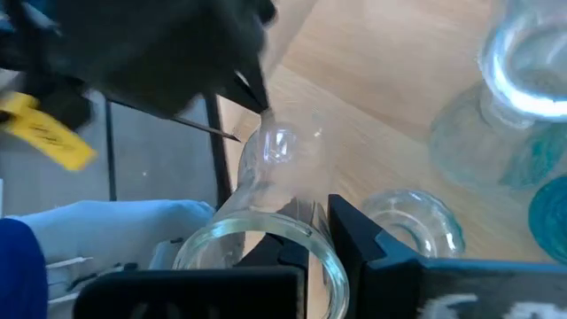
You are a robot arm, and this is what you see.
camera depth of the spot at (48,167)	226 centimetres
camera depth of the spot at (409,61)	23 centimetres
camera depth of the spot at (522,223)	18 centimetres
camera depth of the spot at (474,81)	21 centimetres
